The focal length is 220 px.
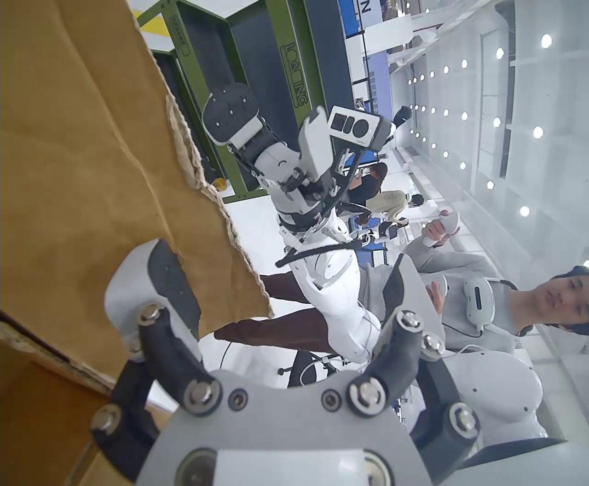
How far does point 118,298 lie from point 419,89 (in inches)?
340.95

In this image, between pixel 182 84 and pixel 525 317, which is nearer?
pixel 525 317

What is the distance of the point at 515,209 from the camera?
431.0 cm

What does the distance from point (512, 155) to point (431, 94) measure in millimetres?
3389

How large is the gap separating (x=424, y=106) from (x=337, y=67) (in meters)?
7.593

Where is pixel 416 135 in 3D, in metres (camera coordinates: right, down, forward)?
(4.153, -3.522, 6.873)

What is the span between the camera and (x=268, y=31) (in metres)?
0.830

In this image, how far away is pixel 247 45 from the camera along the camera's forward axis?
87.6 centimetres

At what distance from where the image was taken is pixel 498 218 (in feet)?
15.700

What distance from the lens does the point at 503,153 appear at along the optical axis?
4376mm

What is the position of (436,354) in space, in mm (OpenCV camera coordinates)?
(51, 37, 72)

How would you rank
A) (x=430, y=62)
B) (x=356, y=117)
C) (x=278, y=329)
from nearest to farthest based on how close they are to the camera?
(x=356, y=117), (x=278, y=329), (x=430, y=62)

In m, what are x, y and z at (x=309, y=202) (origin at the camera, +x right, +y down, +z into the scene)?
(0.025, -0.045, 0.235)

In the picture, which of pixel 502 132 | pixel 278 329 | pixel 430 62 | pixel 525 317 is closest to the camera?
pixel 525 317

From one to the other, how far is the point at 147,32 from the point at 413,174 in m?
7.258

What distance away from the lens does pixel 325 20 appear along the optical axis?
85.0cm

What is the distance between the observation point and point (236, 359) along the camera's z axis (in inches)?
62.77

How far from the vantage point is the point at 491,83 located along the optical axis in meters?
4.210

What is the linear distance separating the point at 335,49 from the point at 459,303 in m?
1.119

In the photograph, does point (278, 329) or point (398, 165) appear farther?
point (398, 165)

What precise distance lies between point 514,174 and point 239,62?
5.891 m

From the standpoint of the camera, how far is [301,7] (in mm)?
747
